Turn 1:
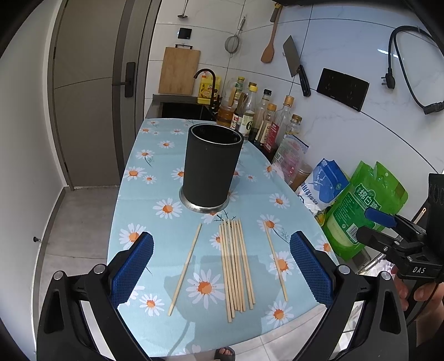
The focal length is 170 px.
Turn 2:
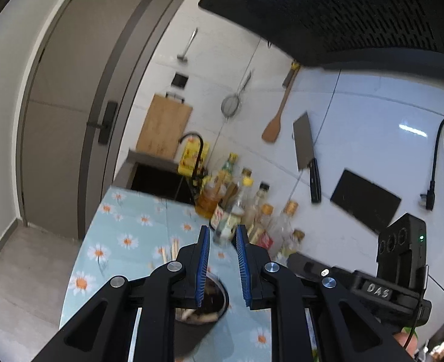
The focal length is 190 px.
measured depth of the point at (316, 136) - 50.4 centimetres
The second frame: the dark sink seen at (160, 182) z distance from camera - 112.6 centimetres
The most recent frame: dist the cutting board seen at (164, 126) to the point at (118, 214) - 70.0 centimetres
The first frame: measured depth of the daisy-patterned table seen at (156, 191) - 38.7 centimetres
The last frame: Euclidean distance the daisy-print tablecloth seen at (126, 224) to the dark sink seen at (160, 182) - 63.0 centimetres
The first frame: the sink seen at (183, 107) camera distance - 113.4 centimetres
